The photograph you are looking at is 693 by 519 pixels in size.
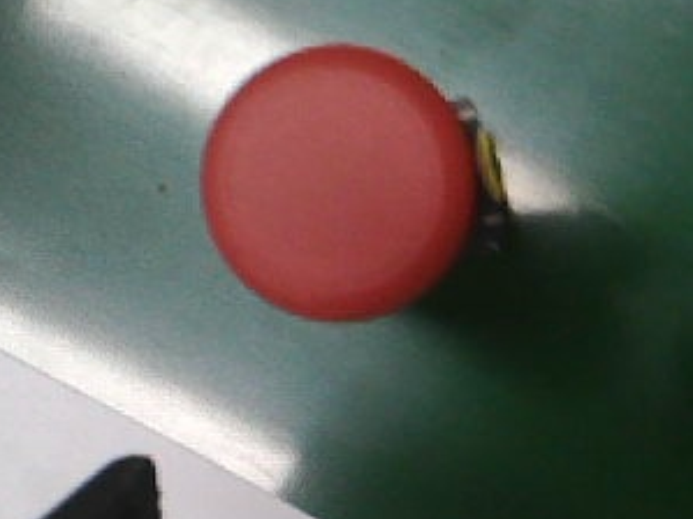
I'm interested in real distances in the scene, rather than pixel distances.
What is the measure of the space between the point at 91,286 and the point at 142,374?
0.021 metres

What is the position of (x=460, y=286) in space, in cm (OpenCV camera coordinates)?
(2.3, 0.5, 22.9)

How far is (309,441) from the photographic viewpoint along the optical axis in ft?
0.766

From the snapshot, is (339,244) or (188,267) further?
(188,267)

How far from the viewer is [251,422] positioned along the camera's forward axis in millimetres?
235

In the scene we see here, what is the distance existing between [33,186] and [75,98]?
20 millimetres

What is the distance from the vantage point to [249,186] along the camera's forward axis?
0.133 metres

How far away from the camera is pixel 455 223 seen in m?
0.130

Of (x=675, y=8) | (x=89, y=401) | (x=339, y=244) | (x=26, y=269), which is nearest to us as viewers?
(x=339, y=244)

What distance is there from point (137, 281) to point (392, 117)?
4.74 inches

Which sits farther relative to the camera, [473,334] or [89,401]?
[89,401]

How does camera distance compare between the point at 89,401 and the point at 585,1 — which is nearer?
the point at 585,1

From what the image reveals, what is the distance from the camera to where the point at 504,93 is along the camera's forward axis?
226 mm

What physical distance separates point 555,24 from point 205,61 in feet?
0.234

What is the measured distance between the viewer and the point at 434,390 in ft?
0.753

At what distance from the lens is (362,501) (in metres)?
0.232

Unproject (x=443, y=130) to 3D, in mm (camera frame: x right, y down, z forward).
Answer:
(11, -15, 129)

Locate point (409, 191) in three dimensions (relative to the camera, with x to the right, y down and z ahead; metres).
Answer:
(0.007, -0.008, 0.129)

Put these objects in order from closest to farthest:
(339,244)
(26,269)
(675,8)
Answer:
(339,244), (675,8), (26,269)

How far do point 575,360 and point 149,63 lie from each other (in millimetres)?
105

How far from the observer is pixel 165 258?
0.779 ft

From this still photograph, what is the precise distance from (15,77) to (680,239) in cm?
13.8

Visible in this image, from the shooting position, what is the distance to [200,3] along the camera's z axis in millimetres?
236
